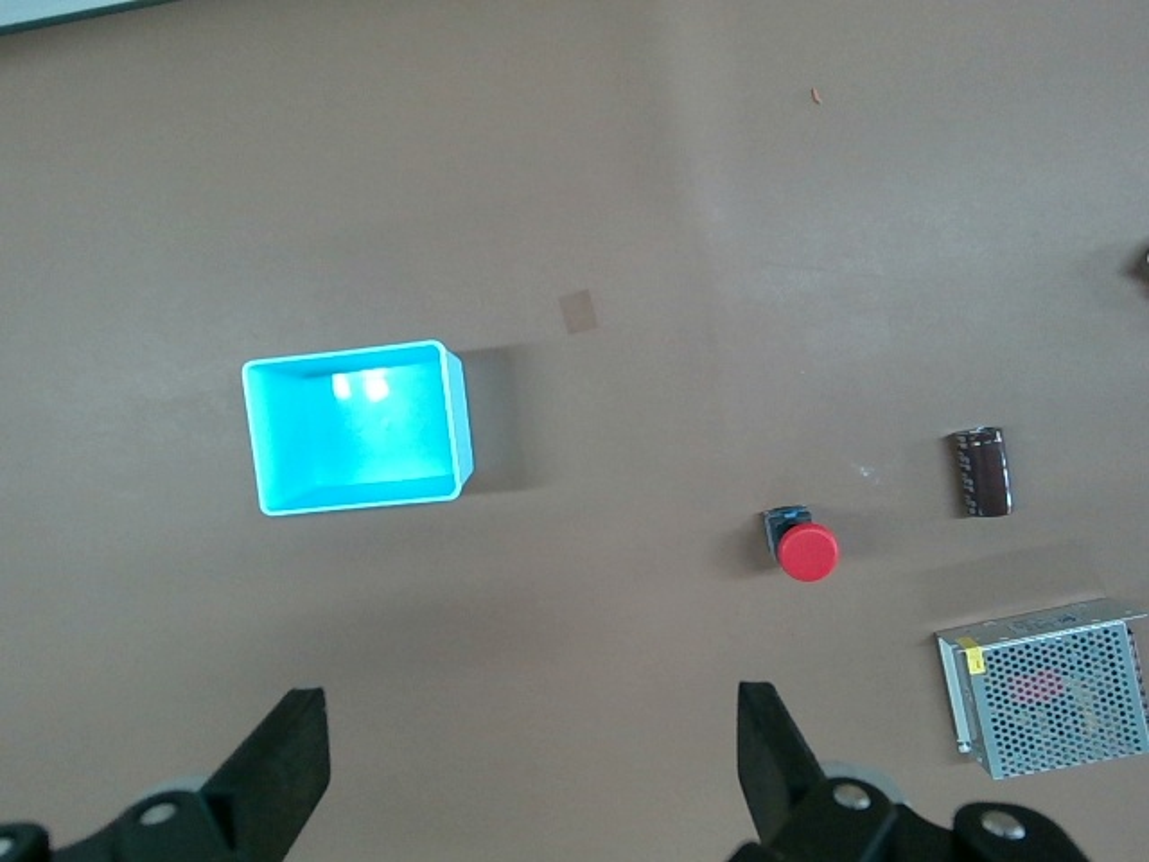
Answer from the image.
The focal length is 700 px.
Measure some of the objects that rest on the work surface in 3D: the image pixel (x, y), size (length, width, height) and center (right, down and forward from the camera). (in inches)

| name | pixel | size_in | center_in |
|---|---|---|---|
| black cylindrical capacitor | [986, 491] | [2.4, 1.1, 1.1] | [11.5, 1.1, 19.5] |
| blue plastic box | [377, 426] | [6.0, 4.4, 2.5] | [-5.9, -0.1, 20.2] |

